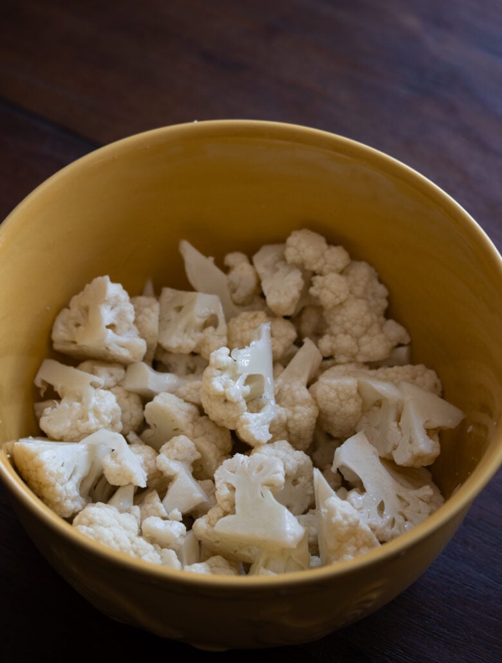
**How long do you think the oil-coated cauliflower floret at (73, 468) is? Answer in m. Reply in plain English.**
The longest measurement of the oil-coated cauliflower floret at (73, 468) is around 0.048 m.

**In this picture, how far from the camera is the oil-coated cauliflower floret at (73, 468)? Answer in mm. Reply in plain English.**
The oil-coated cauliflower floret at (73, 468) is at a depth of 484 mm.

